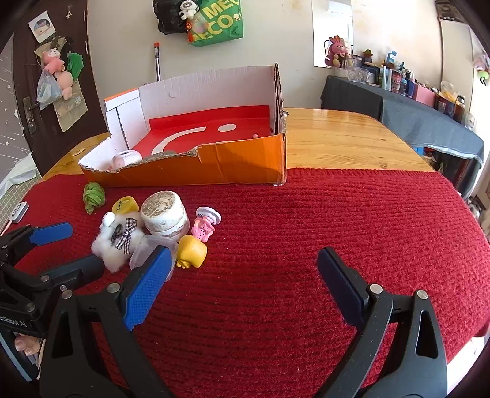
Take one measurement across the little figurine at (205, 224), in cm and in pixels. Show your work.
Physical size ≈ 1.6 cm
Edge pixels: (196, 218), (214, 230)
Size in pixels = √((214 − 196)² + (230 − 218)²) = 22 px
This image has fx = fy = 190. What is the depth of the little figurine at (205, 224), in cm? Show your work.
Depth = focal length × physical size ÷ size in pixels = 190 × 1.6 ÷ 22 = 13.8 cm
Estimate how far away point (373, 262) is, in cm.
11.0
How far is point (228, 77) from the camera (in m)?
0.297
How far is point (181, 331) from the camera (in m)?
0.088
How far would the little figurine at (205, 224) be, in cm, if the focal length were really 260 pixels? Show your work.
Depth = focal length × physical size ÷ size in pixels = 260 × 1.6 ÷ 22 = 18.9 cm
